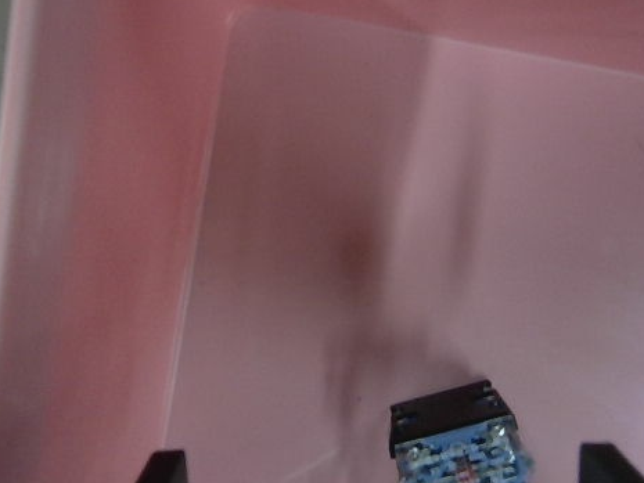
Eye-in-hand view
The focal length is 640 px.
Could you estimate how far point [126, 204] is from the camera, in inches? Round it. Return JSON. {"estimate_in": 6}
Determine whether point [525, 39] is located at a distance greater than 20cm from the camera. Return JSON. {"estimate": false}
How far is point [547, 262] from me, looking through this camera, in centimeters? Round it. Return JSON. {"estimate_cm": 19}
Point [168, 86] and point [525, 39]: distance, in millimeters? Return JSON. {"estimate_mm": 95}
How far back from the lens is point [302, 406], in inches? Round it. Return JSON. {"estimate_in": 8}
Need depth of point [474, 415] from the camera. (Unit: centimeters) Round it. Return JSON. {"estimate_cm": 18}
